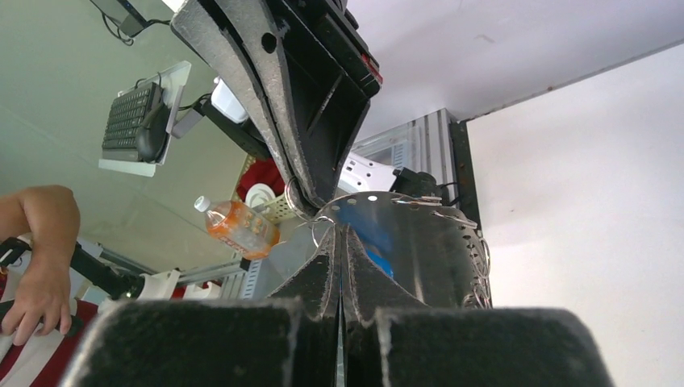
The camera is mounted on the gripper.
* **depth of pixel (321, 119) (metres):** 0.18
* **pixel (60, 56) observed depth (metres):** 1.02
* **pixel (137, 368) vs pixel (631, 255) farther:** pixel (631, 255)
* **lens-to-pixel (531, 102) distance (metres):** 0.64
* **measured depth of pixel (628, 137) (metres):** 0.50
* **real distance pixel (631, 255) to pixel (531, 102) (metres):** 0.33
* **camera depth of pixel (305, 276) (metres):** 0.09
